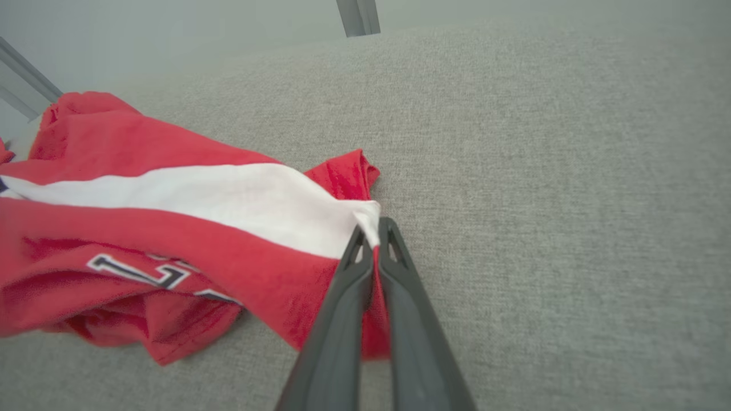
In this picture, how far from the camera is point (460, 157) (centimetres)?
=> 14.7 centimetres
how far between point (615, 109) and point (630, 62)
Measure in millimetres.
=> 52 millimetres
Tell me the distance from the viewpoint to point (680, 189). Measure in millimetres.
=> 112 millimetres
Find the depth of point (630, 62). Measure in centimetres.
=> 16.5 centimetres
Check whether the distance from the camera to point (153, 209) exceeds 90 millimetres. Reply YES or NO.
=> YES
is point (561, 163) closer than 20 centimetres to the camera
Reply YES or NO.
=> YES
